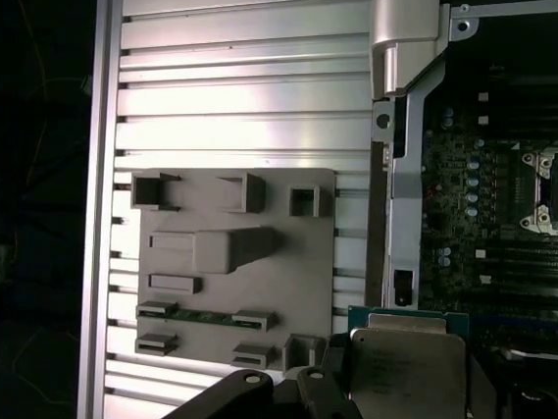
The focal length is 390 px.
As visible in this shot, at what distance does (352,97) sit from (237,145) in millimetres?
128

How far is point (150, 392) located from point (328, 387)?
0.41 m

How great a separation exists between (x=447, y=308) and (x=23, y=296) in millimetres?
1555

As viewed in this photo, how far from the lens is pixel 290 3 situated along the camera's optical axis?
40.2cm

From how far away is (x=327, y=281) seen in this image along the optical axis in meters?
0.38

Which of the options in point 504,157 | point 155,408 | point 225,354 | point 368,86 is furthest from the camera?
point 155,408

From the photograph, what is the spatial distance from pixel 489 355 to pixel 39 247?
1.60 meters

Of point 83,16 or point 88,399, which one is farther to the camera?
point 83,16

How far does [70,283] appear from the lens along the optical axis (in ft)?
4.52

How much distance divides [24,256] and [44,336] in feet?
0.98

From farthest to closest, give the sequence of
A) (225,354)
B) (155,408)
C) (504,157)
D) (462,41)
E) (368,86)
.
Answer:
1. (155,408)
2. (225,354)
3. (368,86)
4. (504,157)
5. (462,41)

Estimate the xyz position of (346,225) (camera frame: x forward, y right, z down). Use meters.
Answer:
(0.381, 0.066, 0.015)

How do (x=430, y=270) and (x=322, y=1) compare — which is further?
(x=322, y=1)

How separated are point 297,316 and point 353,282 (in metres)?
0.07

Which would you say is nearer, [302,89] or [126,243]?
[302,89]

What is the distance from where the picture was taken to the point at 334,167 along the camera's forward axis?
38.6cm

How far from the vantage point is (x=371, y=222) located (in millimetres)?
359

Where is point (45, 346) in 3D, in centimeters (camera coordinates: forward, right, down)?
(139.8, -84.1, 49.5)

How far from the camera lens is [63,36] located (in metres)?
1.39

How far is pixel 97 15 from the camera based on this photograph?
46.3 cm

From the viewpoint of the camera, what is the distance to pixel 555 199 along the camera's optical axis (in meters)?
0.32

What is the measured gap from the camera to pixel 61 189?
1394 mm

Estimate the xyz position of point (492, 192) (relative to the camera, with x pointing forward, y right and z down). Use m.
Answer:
(0.334, 0.186, -0.014)
